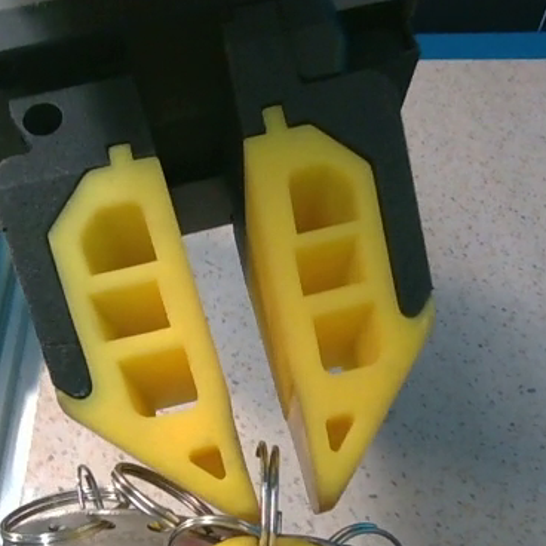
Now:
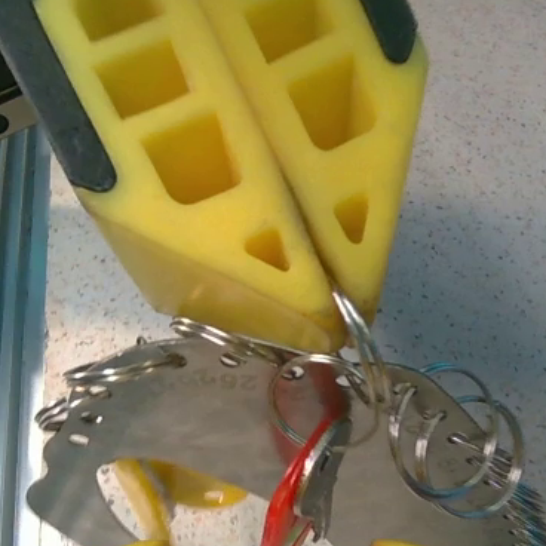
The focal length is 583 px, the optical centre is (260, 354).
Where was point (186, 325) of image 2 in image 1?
moved
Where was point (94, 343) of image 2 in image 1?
hidden
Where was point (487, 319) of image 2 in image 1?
[458, 405]
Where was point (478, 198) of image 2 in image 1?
[469, 283]
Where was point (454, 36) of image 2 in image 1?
[473, 118]
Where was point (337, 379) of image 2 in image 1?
moved
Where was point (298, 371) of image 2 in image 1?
moved
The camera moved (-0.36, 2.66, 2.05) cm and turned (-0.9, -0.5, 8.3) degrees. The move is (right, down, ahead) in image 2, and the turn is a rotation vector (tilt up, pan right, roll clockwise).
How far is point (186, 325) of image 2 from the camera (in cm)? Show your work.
In image 1: it moved, so can't triangulate
Estimated depth ≈ 9.2 cm
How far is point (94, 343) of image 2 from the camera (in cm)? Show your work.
In image 1: hidden, so can't triangulate
Estimated depth ≈ 32.9 cm
